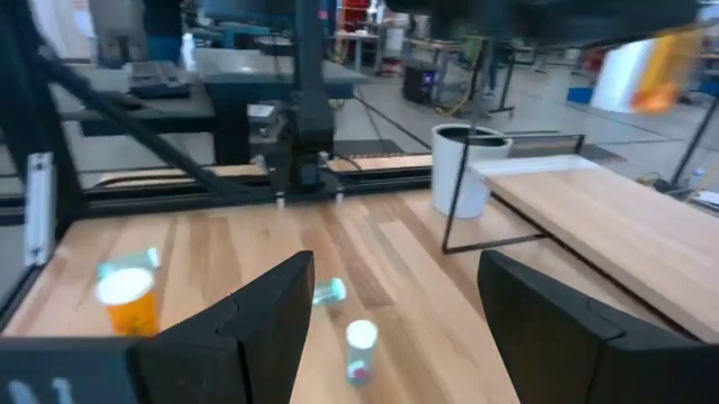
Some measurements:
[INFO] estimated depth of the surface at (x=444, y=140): 596 millimeters
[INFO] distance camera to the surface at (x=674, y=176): 2626 millimeters
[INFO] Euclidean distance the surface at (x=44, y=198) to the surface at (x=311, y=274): 560 millimeters
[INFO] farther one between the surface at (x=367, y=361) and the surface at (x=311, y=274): the surface at (x=367, y=361)
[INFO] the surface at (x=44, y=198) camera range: 478 millimeters
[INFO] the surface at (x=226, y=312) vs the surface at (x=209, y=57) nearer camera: the surface at (x=226, y=312)
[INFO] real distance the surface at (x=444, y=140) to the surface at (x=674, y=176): 2956 millimeters
